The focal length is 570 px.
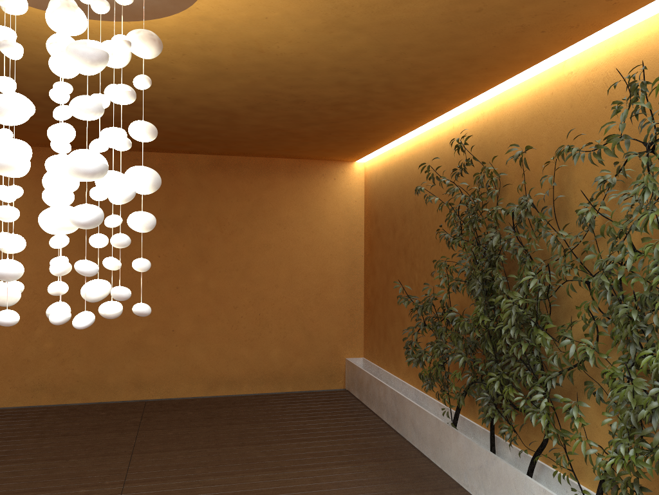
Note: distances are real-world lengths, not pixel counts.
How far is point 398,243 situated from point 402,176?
74 cm

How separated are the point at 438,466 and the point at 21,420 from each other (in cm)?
432

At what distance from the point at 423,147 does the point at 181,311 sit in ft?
11.6

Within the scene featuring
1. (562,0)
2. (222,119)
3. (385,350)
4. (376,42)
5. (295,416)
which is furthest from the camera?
(385,350)

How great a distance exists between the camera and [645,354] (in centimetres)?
257

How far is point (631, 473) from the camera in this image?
2.78 meters

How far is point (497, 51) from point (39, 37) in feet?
8.80

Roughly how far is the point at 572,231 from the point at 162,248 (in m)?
4.95

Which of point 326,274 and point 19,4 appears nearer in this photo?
point 19,4

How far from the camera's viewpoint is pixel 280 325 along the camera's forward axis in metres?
7.32

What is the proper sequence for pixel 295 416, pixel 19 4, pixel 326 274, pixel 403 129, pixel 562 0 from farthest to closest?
1. pixel 326 274
2. pixel 295 416
3. pixel 403 129
4. pixel 562 0
5. pixel 19 4

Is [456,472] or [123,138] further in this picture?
[456,472]

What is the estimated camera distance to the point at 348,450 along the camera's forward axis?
512 cm

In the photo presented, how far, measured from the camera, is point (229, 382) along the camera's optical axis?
7158 mm

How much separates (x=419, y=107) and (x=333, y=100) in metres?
0.75

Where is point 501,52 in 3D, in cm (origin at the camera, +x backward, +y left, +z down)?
(-347, -104, -118)

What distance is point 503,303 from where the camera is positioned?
335 centimetres

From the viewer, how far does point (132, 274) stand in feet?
22.6

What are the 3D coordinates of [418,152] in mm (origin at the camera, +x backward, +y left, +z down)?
(-5850, -914, -973)

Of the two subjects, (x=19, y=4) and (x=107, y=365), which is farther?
(x=107, y=365)

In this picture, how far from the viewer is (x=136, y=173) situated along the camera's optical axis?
2.41 m

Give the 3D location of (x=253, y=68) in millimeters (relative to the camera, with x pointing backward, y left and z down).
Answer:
(-3794, 507, -1187)

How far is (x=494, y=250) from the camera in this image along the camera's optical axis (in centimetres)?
404
